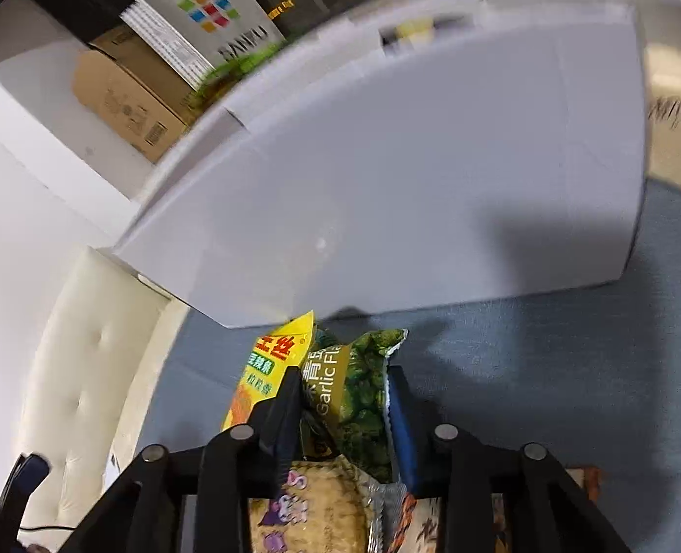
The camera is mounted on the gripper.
lens-to-pixel <414, 360> distance (centimeters): 14.2
pixel <171, 202> camera depth (centimeters): 11.1
camera range to pixel <292, 154> (centimeters): 8.5
farthest of pixel <375, 269> and pixel <564, 218>: pixel <375, 269>
farther one between pixel <451, 195> and pixel <539, 453>: pixel <451, 195>
